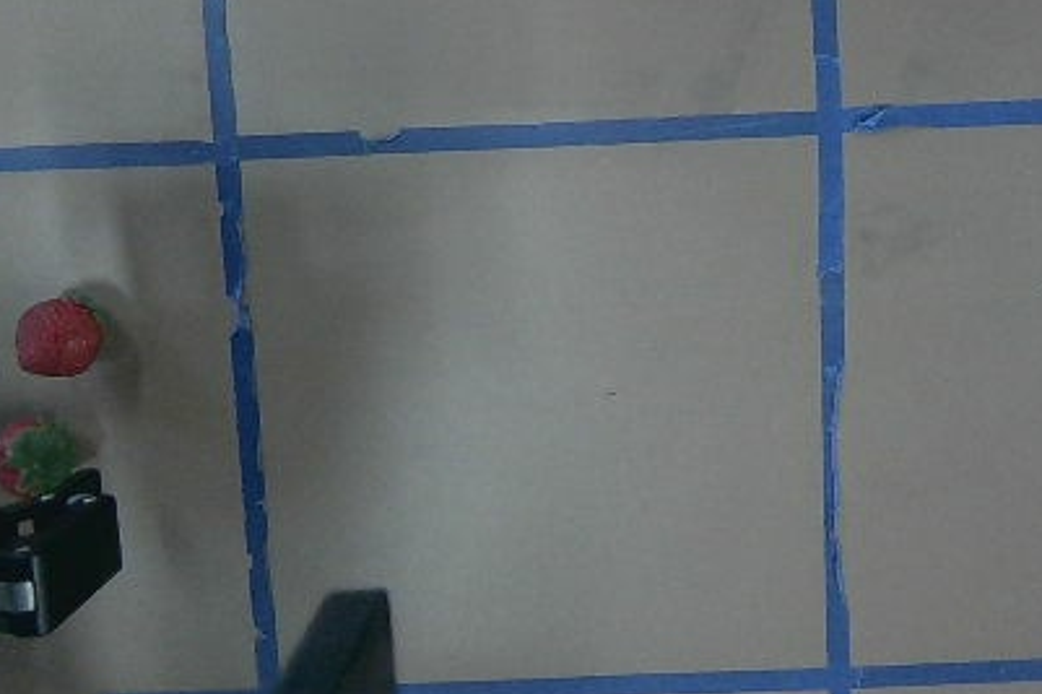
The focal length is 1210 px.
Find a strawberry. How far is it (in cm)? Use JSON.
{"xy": [61, 331], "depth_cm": 46.5}
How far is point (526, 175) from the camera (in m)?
0.488
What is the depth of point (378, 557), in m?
0.504
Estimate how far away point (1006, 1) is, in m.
0.479
